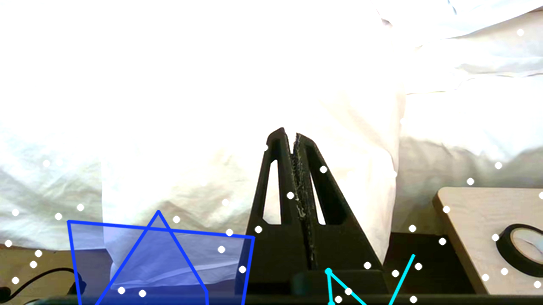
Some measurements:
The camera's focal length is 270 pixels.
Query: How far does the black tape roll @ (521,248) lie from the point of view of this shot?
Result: That's 0.312 m.
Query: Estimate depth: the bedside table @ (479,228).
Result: 0.343 m, roughly.
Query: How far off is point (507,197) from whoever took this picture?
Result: Depth: 0.379 m.
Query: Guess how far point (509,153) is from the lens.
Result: I'd estimate 0.396 m.
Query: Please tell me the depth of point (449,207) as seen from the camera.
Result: About 0.365 m from the camera.
